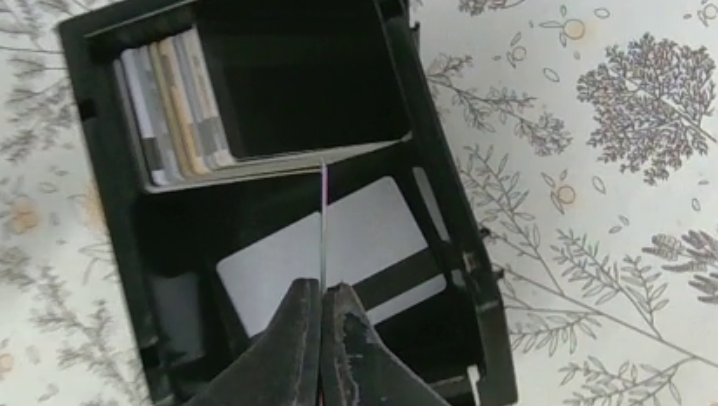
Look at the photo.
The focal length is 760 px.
Depth-wise, which is further back, the spot at x=521, y=2 or the spot at x=293, y=2?
The spot at x=521, y=2.
How far off is the spot at x=591, y=281 from whoever took this picture, in cm?
31.8 centimetres.
Where along the depth axis is the spot at x=661, y=373, counting from the camera, in cm?
31.3 centimetres.
Taking depth into account, what's the distance between the spot at x=661, y=373 and the spot at x=521, y=2, in cm?
16.7 centimetres.
From the camera's point of view, is the spot at x=96, y=53 more than 46 centimetres away? (yes/no)
No.
Need depth of the spot at x=548, y=117 from the camera. Give it in cm.
32.7 centimetres.
How far does the camera sit from the spot at x=711, y=47, in cm?
32.5 centimetres.
how far is it the spot at x=711, y=47 to the spot at x=293, y=2
Give it in cm.
18.1 centimetres.
